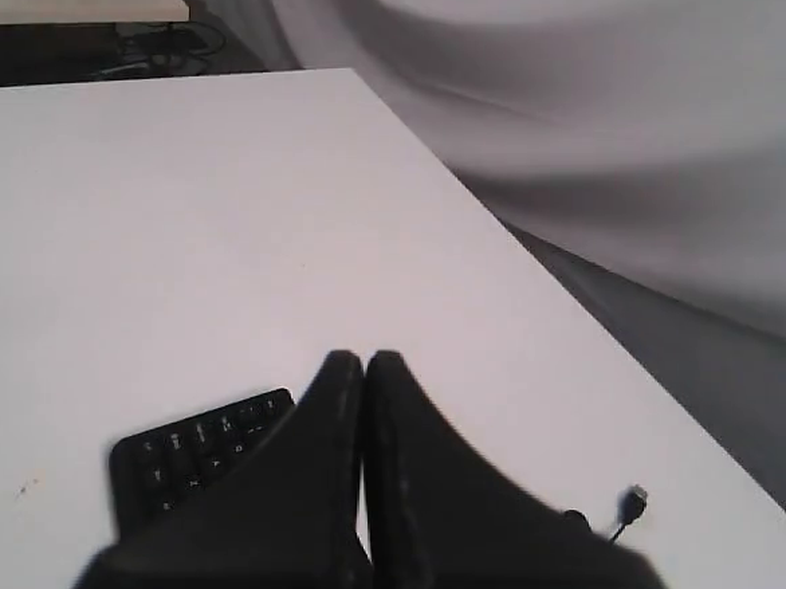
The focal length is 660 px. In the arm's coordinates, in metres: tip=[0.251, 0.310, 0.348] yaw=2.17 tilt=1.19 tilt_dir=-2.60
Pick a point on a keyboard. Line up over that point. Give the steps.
Keyboard: pixel (189, 451)
Going straight down, the gripper lands: below the picture
Gap right in the picture ≈ -0.067 m
Gap up in the picture ≈ 0.197 m
Picture right, in the arm's axes = (cos(yaw), sin(yaw)) = (cos(2.17), sin(2.17)) = (-0.564, 0.826)
Picture up, in the arm's axes = (-sin(yaw), cos(yaw)) = (-0.826, -0.564)
Move = gap right × picture right + gap up × picture up = -0.067 × (-0.564, 0.826) + 0.197 × (-0.826, -0.564) = (-0.125, -0.166) m
New position = tip + move = (0.251, 0.310) + (-0.125, -0.166) = (0.126, 0.144) m
Length of the move = √((-0.125)² + (-0.166)²) = 0.208 m
Lined up to begin with (within 0.02 m)? 0.208 ≥ 0.02, so no
